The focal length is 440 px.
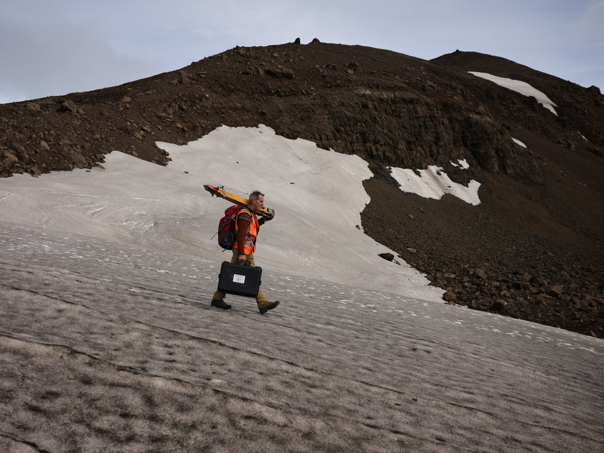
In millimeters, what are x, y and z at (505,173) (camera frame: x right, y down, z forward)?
(17353, -4600, 40161)

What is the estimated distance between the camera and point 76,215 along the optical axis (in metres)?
14.6

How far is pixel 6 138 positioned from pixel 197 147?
1148 centimetres

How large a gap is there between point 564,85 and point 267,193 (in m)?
56.7

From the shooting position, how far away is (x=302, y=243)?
749 inches

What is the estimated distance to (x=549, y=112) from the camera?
5570cm

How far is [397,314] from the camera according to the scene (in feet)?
34.7

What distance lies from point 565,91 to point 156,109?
55871 millimetres

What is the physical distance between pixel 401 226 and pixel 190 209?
1369 cm

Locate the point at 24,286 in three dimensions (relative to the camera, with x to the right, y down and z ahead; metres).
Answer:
(-3.90, 0.84, 5.76)

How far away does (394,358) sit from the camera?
616 cm

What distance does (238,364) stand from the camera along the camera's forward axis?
14.8 ft

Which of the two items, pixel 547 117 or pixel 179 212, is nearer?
pixel 179 212

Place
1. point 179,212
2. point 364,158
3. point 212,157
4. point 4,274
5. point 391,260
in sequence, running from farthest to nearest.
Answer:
point 364,158, point 212,157, point 391,260, point 179,212, point 4,274

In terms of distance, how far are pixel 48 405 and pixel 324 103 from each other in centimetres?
3560

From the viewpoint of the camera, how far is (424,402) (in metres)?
4.63

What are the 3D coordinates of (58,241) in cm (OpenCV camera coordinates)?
(-645, 39, 1097)

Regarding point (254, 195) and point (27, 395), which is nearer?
point (27, 395)

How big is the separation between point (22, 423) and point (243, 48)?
1699 inches

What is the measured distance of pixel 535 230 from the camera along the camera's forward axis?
110 ft

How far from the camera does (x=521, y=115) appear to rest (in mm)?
52787

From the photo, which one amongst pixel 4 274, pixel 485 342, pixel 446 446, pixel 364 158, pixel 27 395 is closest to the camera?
pixel 27 395

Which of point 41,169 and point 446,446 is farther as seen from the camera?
point 41,169
